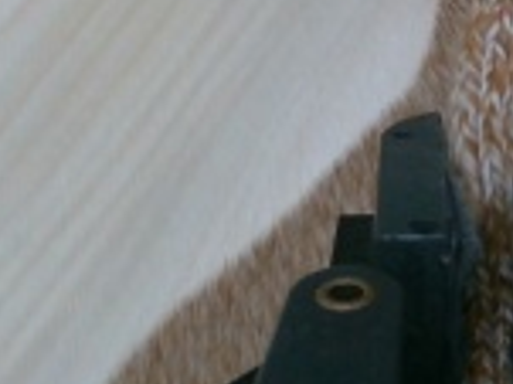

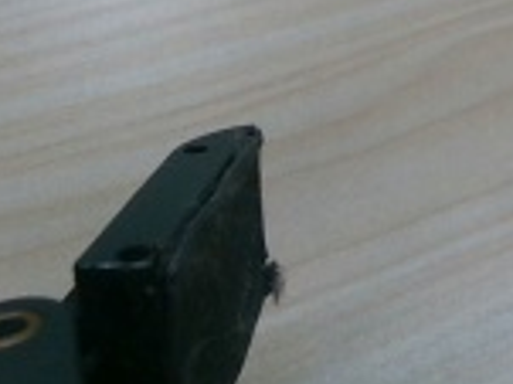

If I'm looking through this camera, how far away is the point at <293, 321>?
5.3 in
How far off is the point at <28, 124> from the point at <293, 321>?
2.7 in
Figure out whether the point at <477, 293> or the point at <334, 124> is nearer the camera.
The point at <477, 293>
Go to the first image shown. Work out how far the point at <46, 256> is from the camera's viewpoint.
8.0 in
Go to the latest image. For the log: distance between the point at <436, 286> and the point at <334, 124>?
1.7 in
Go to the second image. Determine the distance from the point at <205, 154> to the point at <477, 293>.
2.6 in
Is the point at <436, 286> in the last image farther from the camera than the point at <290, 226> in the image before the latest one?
No
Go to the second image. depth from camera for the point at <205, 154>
3.7 in
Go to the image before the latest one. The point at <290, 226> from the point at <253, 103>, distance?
1.5 in
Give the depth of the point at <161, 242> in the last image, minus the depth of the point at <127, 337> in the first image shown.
-4.7 in
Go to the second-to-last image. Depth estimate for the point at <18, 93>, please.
8.7 in
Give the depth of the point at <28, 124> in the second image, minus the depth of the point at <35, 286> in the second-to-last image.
-1.6 in
